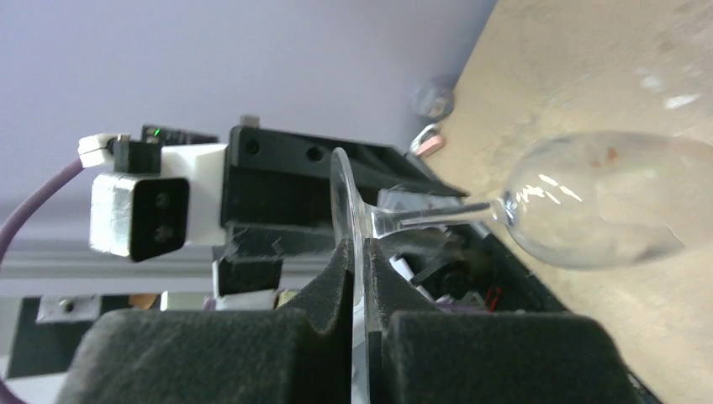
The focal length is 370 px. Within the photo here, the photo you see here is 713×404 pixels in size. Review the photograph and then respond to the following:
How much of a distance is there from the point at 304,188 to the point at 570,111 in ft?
1.326

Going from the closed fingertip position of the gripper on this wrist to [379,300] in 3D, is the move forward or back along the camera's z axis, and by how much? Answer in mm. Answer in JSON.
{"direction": "back", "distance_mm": 65}

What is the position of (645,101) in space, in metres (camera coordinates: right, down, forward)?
(0.306, -0.116, 0.391)

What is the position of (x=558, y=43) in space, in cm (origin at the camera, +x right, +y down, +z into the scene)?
(26.1, -22.0, 48.3)

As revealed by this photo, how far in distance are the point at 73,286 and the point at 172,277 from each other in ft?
0.505

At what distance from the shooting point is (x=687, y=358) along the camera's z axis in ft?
1.134

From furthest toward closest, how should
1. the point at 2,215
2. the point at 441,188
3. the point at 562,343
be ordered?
the point at 2,215 → the point at 441,188 → the point at 562,343

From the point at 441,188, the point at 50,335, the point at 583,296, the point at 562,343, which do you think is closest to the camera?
the point at 562,343

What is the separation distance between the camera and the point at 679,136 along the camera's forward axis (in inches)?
14.28

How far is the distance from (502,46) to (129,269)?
72.1 centimetres

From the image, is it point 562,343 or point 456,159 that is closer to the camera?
point 562,343

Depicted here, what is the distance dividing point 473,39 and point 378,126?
226 mm

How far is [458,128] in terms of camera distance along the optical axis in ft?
2.080

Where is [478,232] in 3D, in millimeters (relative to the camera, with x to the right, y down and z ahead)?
(180, 38, 569)

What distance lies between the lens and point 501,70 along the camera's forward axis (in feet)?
1.848

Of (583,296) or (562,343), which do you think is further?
(583,296)

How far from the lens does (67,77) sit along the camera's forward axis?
462mm

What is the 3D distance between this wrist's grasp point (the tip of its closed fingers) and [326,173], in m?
0.065

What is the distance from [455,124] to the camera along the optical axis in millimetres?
640

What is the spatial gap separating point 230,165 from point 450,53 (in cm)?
55.9

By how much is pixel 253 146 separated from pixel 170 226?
6.0 cm

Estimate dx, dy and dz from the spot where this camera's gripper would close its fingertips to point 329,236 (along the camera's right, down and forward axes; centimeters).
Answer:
(-1.7, 0.1, 5.4)

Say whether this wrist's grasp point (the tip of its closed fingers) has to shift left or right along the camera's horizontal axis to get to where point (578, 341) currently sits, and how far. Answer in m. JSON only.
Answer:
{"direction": "right", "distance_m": 0.021}

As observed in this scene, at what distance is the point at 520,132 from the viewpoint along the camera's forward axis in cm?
52.6

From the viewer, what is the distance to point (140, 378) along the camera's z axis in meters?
0.031

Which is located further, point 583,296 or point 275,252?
point 583,296

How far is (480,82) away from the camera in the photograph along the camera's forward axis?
0.598m
